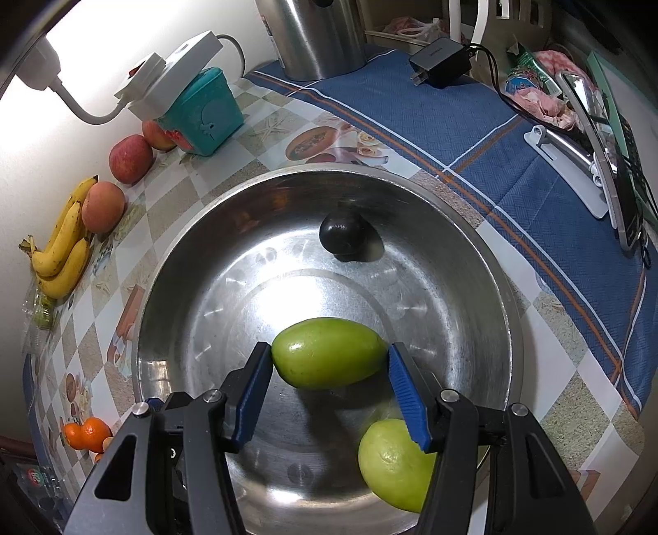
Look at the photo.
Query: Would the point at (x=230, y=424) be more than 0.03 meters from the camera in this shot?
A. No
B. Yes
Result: B. Yes
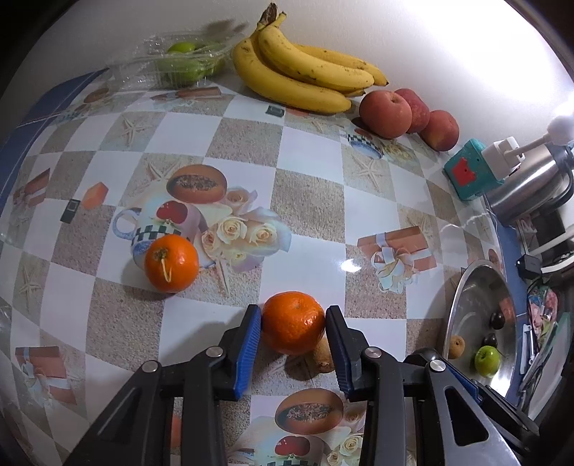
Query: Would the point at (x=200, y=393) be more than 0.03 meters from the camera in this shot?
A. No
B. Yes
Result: B. Yes
